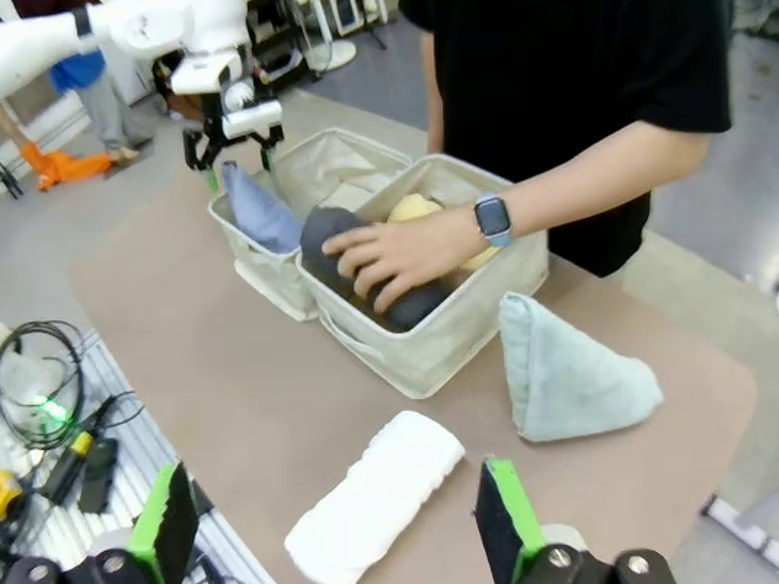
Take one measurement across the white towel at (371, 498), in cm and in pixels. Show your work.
Physical size ≈ 8.3 cm
Endpoints: (346, 476), (404, 527)
Apparent size = √((404 - 346)² + (527 - 476)²) = 77 px
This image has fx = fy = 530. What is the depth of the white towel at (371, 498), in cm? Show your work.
Depth = focal length × physical size / apparent size = 530 × 8.3 / 77 = 57.1 cm
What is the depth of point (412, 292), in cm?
62.6
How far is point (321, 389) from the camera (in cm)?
71.6
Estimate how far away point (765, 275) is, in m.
1.55
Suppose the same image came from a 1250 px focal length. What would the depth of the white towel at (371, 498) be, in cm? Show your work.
Depth = focal length × physical size / apparent size = 1250 × 8.3 / 77 = 134.7 cm
